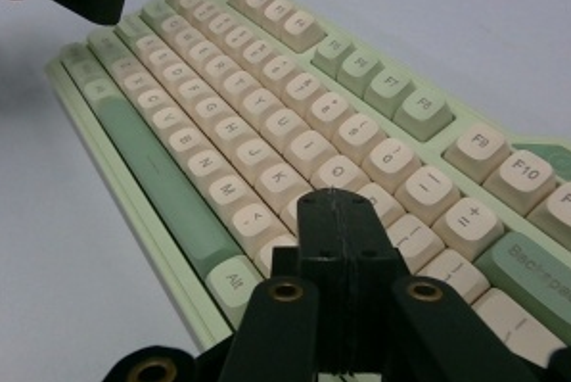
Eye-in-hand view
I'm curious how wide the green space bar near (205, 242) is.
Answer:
0.02 meters
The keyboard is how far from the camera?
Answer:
0.20 meters
